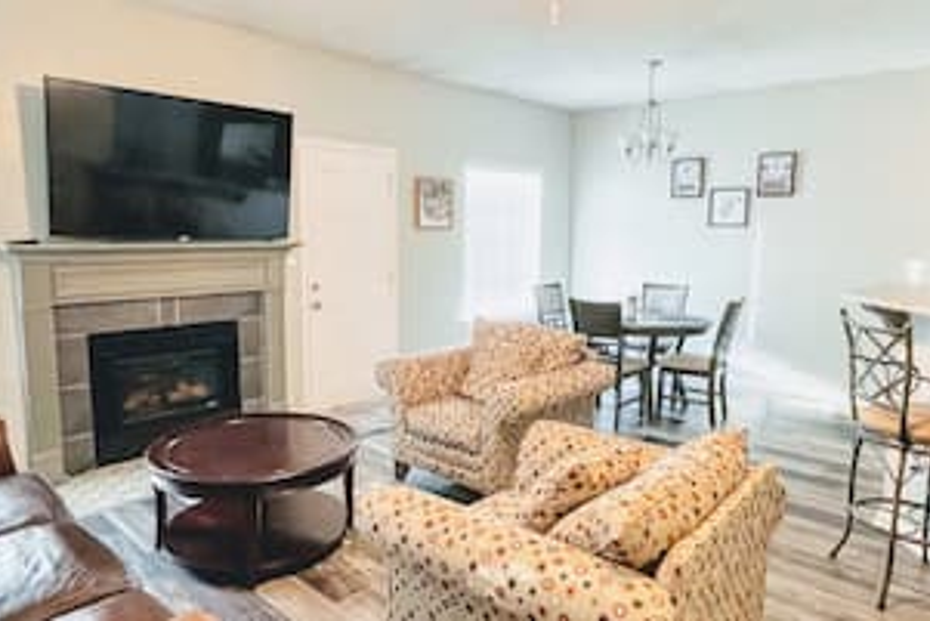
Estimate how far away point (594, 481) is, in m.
1.84
